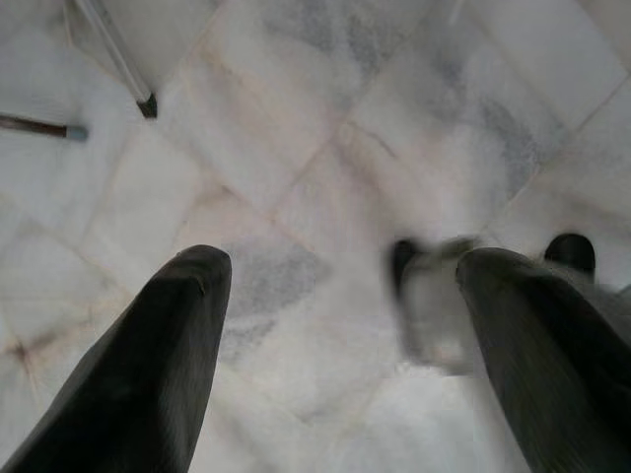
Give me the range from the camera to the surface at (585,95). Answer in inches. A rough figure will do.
The camera is separated from the surface at (585,95) by 23 inches.
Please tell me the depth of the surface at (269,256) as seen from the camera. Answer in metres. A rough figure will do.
The surface at (269,256) lies at roughly 0.64 metres from the camera.
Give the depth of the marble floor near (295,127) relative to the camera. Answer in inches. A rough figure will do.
Along the camera's viewing axis, the marble floor near (295,127) is 24 inches out.
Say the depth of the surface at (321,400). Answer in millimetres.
The surface at (321,400) appears at a camera distance of 648 millimetres.
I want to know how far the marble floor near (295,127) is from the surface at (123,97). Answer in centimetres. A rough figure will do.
The segment joining the marble floor near (295,127) and the surface at (123,97) has a length of 28 centimetres.
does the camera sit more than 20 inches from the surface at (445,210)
yes
